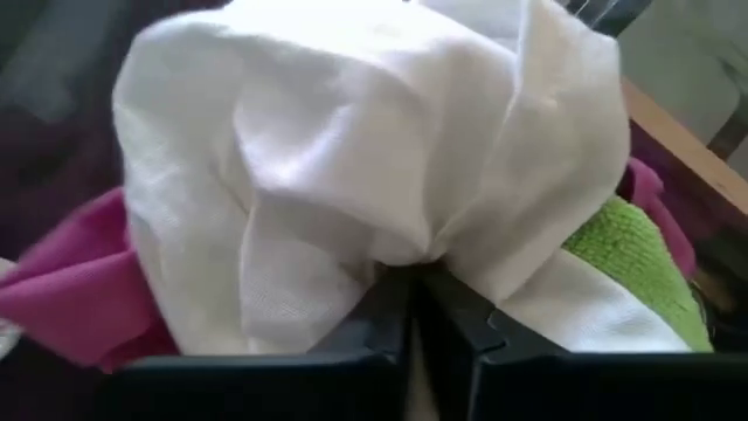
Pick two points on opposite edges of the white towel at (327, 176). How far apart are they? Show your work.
Actual span: about 12.6 cm
Opposite edges: (127, 178), (621, 174)
Span in pixels = sqrt((621 - 127)^2 + (178 - 174)^2) = 494 px
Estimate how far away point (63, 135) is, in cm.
15.4
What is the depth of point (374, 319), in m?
0.069
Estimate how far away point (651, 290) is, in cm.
10.0
